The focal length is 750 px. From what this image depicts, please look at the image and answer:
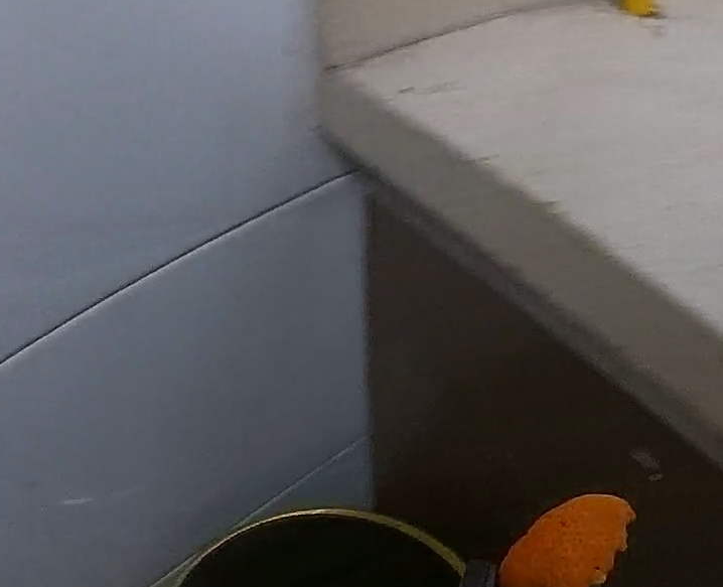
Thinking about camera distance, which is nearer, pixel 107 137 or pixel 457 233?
pixel 107 137

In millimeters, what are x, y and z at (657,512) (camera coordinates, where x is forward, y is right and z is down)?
(319, 136, 102)

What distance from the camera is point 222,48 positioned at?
311 mm

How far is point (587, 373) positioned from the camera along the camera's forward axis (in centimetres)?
31.3

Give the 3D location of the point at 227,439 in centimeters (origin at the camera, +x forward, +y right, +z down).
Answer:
(46.5, -8.7, 8.9)

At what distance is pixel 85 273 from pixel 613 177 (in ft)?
0.763

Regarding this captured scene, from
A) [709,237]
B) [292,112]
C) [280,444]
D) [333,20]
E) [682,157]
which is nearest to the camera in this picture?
[709,237]

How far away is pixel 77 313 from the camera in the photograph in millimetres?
341

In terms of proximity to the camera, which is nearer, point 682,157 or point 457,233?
point 682,157

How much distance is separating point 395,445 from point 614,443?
0.247 meters

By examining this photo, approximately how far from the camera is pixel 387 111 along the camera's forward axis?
31.6 cm

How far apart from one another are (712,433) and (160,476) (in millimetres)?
322

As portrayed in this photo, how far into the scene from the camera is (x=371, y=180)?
0.399m

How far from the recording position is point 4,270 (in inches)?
11.84

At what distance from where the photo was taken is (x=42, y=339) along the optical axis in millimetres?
333

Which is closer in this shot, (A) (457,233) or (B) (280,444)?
(A) (457,233)

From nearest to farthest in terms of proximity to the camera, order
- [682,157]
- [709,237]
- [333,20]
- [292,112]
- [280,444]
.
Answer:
[709,237]
[682,157]
[333,20]
[292,112]
[280,444]

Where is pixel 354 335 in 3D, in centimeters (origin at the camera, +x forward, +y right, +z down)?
(49.2, -0.4, 2.7)

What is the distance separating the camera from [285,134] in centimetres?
36.2

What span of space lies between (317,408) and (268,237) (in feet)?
0.524

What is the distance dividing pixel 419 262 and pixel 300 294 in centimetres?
8.1

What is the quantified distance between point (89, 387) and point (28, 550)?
0.116m

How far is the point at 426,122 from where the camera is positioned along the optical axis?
30.2cm
